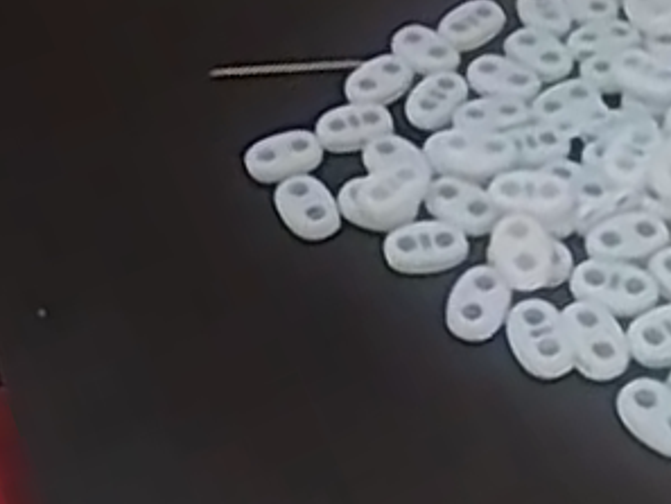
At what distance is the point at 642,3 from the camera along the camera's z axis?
44.1 cm

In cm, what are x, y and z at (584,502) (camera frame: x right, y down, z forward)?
(8.1, 8.1, 47.2)

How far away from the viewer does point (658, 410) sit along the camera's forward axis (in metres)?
0.352

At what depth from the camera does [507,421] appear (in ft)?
1.497

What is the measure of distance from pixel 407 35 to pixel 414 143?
4.2cm

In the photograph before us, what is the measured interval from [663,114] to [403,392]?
116 millimetres

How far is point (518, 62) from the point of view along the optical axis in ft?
1.414

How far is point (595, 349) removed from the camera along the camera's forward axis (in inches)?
14.36

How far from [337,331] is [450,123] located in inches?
2.77

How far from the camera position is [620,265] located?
381mm

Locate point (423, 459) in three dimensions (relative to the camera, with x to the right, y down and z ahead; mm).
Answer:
(28, 66, 462)

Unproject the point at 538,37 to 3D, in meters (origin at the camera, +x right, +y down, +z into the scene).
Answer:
(0.063, -0.066, 0.439)

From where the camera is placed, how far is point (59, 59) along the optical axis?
65.2cm

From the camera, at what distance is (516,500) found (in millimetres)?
471

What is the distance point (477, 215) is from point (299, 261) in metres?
0.053

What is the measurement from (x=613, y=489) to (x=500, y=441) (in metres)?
0.042

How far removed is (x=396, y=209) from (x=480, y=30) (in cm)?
8.1

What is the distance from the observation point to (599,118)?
412 mm
